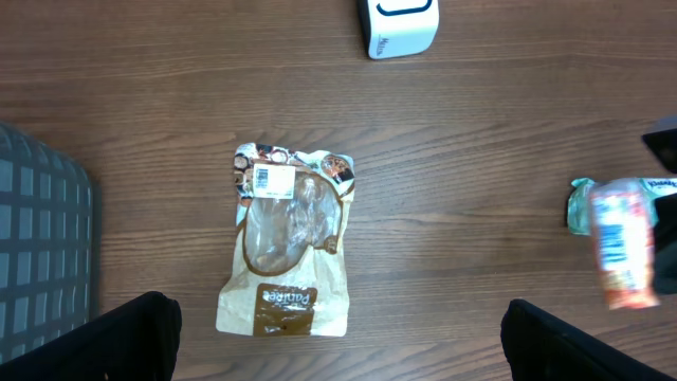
State the distance between the gripper fingertips and the grey basket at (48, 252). I need it in inches. Roughly is fine. 14
Do you need to move left to be aligned with the white label at (273, 176)? yes
Which way, and how far, should the hand shift sideways to be centered on the bag at (282, 296)? I need it in inches. Roughly is fine. left by 3
